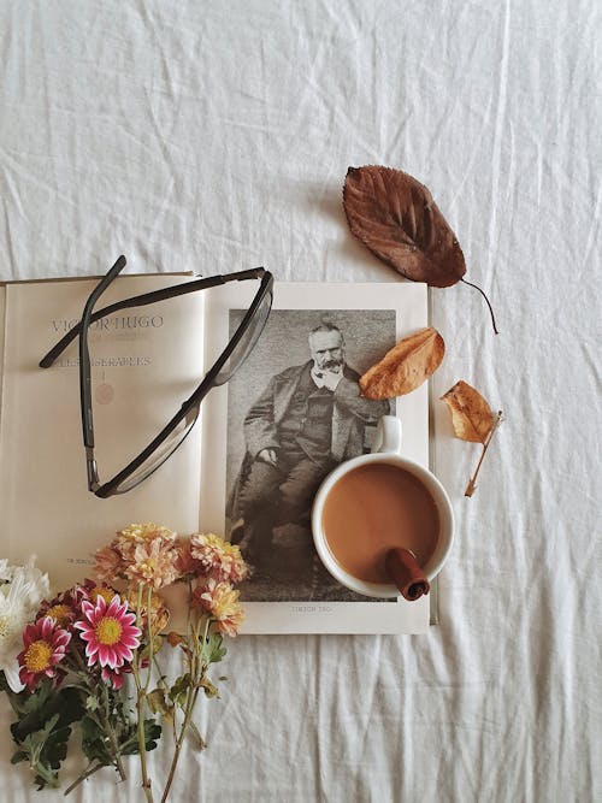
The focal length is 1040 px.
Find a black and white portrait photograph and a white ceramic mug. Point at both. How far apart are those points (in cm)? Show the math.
Black and white portrait photograph: at (296, 440), depth ≈ 56.2 cm
White ceramic mug: at (387, 456), depth ≈ 52.8 cm
Difference in the image plane ≈ 4.7 cm
Depth difference = 56.2 - 52.8 = 3.4 cm
Total distance = √(difference in the image plane² + depth difference²) = √(4.7² + 3.4²) = 5.8 cm
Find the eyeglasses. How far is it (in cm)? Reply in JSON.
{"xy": [194, 401], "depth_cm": 51.2}
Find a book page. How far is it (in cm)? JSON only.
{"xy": [234, 453], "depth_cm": 56.2}
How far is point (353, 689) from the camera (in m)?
0.551
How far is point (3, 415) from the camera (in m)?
0.566
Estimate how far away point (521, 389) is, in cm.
57.0
